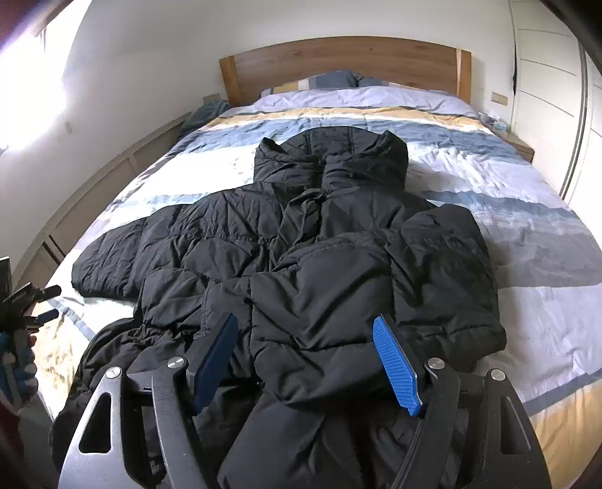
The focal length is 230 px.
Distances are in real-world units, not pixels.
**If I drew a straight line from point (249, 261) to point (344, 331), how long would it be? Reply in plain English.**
About 19.3 cm apart.

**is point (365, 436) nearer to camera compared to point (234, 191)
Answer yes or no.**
yes

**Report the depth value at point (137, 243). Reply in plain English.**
That's 38.5 cm.

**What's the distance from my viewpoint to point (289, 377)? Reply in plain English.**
Roughly 16.3 cm from the viewpoint.

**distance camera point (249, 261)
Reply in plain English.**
It's 32.2 cm away.

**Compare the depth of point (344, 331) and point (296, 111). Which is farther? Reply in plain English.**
Point (296, 111) is the farther one.

